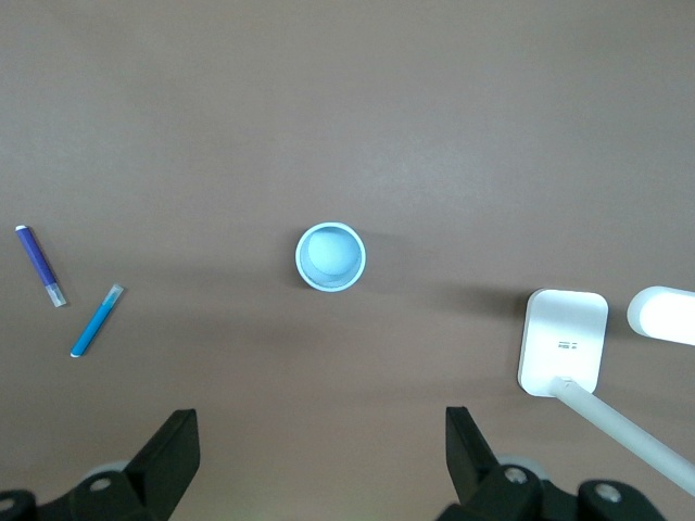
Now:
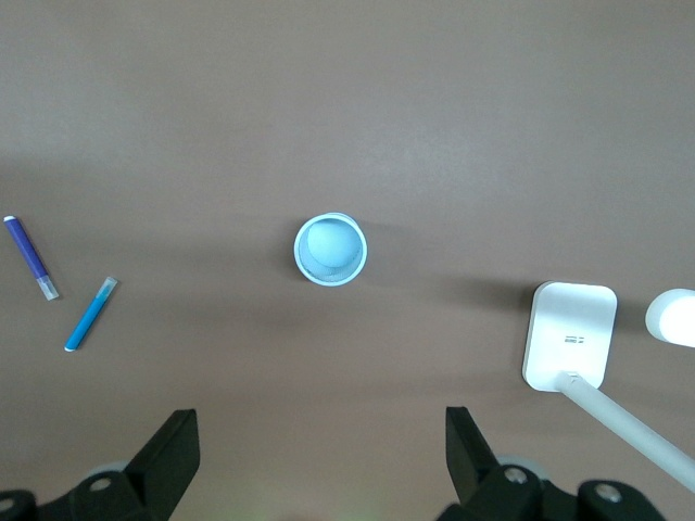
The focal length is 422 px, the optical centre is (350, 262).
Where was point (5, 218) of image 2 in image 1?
[17, 228]
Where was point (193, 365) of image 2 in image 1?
[196, 371]
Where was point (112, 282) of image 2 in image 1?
[118, 290]
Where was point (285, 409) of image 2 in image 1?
[285, 415]
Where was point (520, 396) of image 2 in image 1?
[516, 402]
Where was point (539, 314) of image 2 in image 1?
[533, 320]
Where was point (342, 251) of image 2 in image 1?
[342, 259]
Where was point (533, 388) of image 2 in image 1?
[528, 393]
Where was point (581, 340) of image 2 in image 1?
[574, 345]
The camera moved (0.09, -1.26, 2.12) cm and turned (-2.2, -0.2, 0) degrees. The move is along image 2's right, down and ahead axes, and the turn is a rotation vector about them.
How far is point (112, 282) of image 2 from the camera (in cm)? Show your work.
Match in image 1: (118, 290)
Lens distortion: small
Without the rotation = (118, 290) rotated by (2.2, 0.2, 0) degrees = (120, 274)
Shift in x = 120 - 112 = 8 px, too small to triangulate
Estimated depth: about 62.0 cm
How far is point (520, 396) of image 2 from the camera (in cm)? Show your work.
Match in image 1: (516, 402)
Lens distortion: small
Without the rotation = (516, 402) rotated by (2.2, 0.2, 0) degrees = (516, 384)
Shift in y = 384 - 396 = -12 px
Pixels from centre = 384 - 262 = 122 px
Depth = (focal length * move down - pixels from centre * move ahead) / shift = (422 * (-1.26) - 122 * 2.12) / (-12) = (-531.72 - 258.64) / (-12) = -790.36 / (-12) = 65.9 cm
